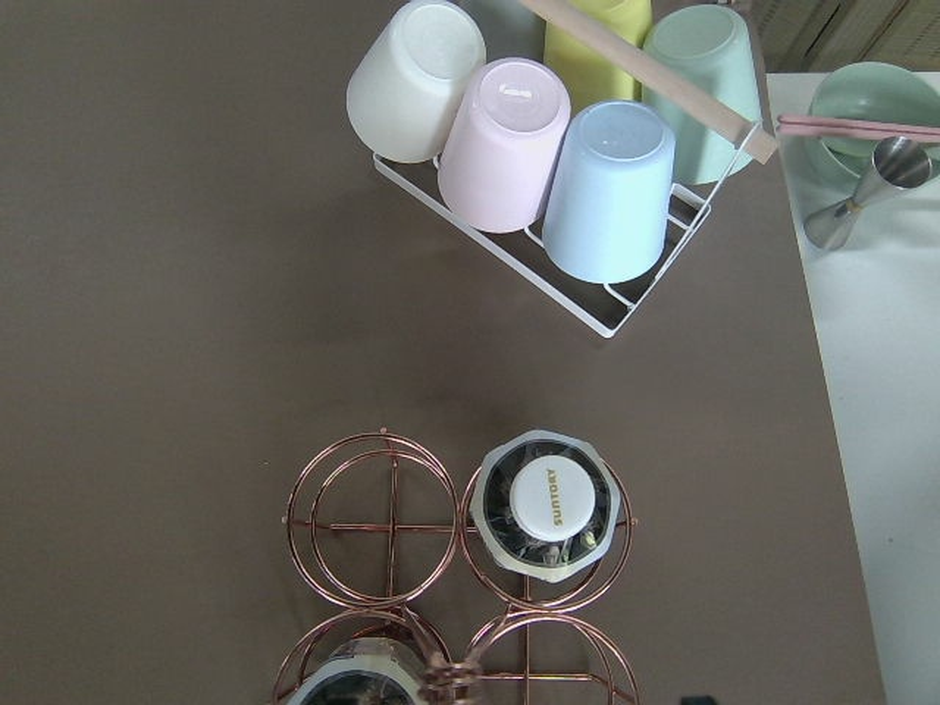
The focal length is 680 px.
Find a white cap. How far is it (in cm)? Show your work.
Pixel: (552, 491)
Opposite edges: (552, 456), (552, 541)
Span in pixels = 541 − 456 = 85 px
Physical span ≈ 4.2 cm
Depth = focal length × physical span ÷ span in pixels = 680 × 4.2 ÷ 85 = 33.6 cm
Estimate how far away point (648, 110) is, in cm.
36.6
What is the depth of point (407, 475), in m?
0.465
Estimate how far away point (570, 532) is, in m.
0.338
